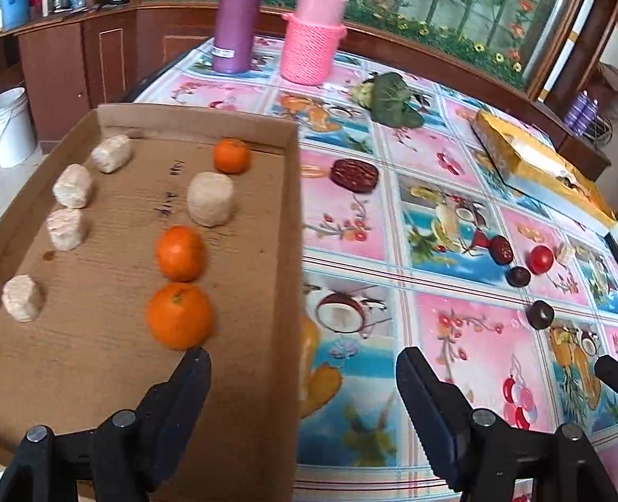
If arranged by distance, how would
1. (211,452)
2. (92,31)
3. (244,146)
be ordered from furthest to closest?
(92,31) > (244,146) > (211,452)

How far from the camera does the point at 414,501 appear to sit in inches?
5.38

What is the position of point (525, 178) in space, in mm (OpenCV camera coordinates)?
(303, -105, 377)

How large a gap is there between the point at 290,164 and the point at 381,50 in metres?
1.149

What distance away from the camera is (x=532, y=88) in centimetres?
113.1

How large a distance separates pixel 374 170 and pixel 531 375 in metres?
0.228

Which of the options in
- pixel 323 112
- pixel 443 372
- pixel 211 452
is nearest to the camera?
pixel 211 452

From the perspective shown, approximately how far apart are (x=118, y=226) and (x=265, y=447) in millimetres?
179

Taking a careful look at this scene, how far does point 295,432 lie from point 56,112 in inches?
68.41

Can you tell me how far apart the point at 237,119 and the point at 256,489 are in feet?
0.922

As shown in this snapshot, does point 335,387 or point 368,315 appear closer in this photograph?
point 335,387

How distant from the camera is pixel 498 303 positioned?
0.250 meters

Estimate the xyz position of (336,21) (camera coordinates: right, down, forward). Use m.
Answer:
(0.039, -0.322, 0.374)

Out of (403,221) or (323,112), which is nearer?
(403,221)

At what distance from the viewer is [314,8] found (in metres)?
0.353

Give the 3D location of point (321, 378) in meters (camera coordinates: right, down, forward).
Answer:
(0.007, 0.073, 0.179)

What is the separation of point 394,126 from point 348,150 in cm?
12.1

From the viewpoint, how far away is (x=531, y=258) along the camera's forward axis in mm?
290

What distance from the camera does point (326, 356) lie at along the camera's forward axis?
18.8 centimetres

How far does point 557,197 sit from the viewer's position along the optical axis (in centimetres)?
38.3

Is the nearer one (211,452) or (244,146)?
(211,452)

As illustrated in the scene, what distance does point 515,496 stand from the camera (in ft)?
0.456

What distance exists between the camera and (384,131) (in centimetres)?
39.8
